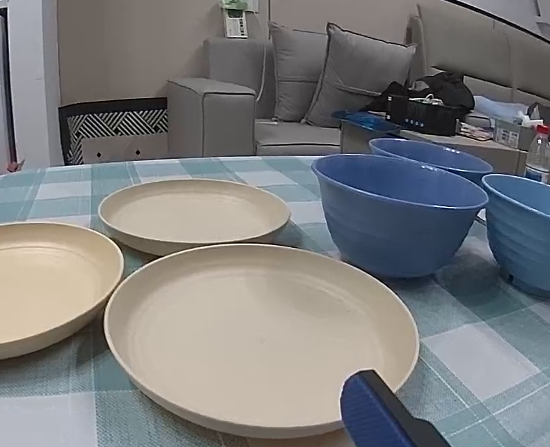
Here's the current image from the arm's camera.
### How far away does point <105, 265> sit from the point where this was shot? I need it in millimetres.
317 mm.

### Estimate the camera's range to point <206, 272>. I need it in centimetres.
32.7 cm.

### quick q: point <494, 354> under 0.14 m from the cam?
Nope.

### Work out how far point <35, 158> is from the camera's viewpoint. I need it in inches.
54.4 in.

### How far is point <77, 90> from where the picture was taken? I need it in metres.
1.825 m.

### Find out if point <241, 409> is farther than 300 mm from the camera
Nope.

